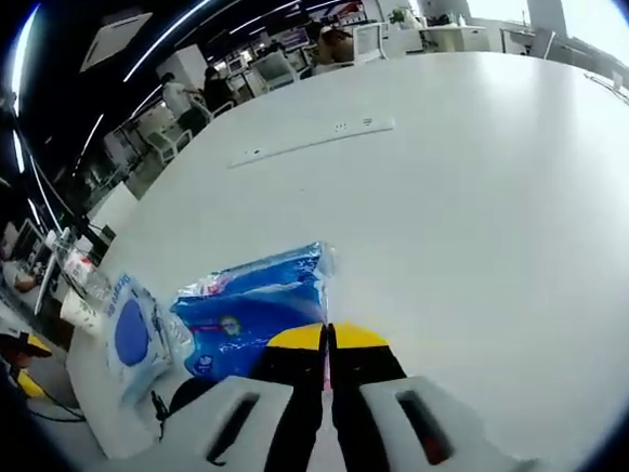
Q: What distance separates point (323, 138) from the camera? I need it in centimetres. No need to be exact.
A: From the viewpoint of this photo, point (323, 138) is 32 centimetres away.
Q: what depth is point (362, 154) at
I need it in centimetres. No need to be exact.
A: The camera sees point (362, 154) at a depth of 26 centimetres.
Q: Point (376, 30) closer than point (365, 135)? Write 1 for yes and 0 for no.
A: 0
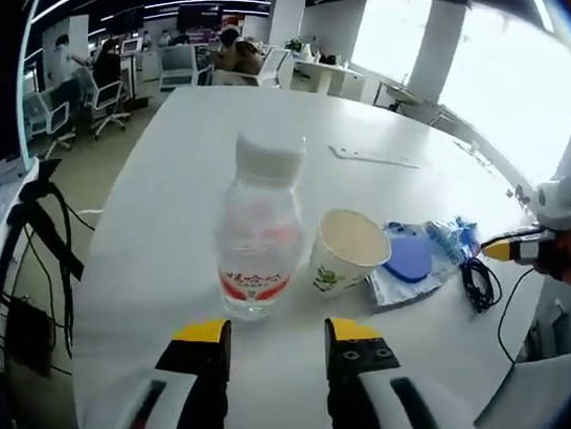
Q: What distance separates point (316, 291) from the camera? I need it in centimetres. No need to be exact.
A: From the viewpoint of this photo, point (316, 291) is 23 centimetres away.
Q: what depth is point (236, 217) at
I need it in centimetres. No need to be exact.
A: The camera sees point (236, 217) at a depth of 10 centimetres.
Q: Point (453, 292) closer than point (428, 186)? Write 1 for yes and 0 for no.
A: 1
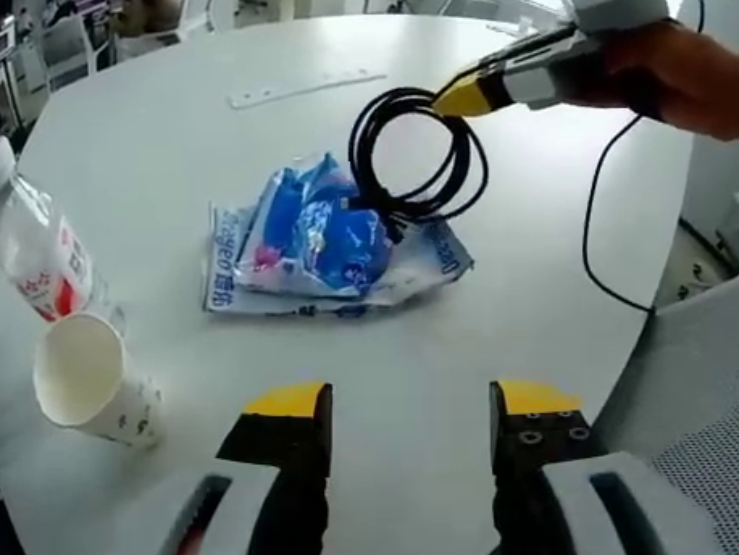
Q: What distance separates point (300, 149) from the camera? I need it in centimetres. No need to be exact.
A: From the viewpoint of this photo, point (300, 149) is 38 centimetres away.
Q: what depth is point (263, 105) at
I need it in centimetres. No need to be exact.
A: The camera sees point (263, 105) at a depth of 45 centimetres.
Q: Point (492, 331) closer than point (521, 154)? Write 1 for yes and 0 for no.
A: 1
